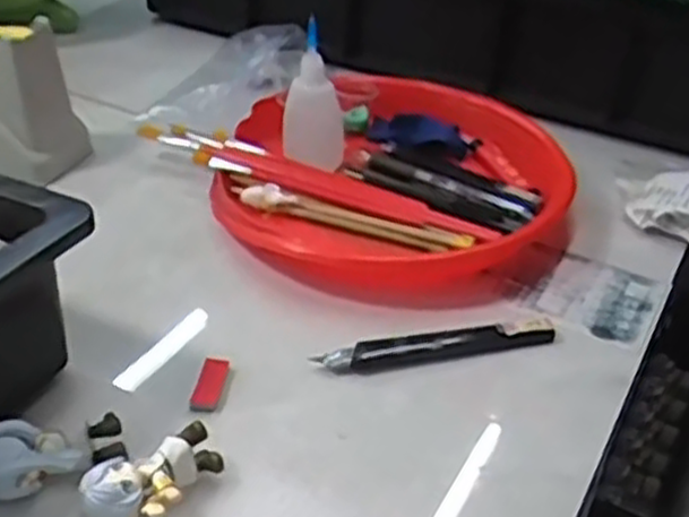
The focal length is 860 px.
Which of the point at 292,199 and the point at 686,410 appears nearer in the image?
the point at 292,199

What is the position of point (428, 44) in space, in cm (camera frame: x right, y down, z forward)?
(6.9, -17.6, 72.2)

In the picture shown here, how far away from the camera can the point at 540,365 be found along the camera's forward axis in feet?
1.561

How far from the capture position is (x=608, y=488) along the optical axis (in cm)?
72.3

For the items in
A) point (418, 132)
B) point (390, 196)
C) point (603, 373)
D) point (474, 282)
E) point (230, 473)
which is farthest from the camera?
point (418, 132)

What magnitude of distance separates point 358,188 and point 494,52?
0.632ft

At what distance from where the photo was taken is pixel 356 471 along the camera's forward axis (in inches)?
16.02

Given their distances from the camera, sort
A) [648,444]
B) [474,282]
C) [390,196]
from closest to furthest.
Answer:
1. [474,282]
2. [390,196]
3. [648,444]

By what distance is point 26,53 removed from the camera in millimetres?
588

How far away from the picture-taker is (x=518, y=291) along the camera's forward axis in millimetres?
538

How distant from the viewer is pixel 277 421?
437 mm

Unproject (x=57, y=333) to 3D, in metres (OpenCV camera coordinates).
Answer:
(-0.147, 0.038, 0.440)

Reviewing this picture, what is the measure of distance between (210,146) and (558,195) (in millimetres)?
247

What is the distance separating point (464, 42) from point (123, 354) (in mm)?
380

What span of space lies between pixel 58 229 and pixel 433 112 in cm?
36.5

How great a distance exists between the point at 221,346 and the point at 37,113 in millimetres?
245

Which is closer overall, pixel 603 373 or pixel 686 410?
pixel 603 373

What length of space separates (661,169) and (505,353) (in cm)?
26.6

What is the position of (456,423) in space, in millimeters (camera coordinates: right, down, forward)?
(57, 84, 437)

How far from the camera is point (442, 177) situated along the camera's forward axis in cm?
60.8

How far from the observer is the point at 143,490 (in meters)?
0.363

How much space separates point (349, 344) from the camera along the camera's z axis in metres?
0.479

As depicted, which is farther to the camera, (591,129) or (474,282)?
(591,129)
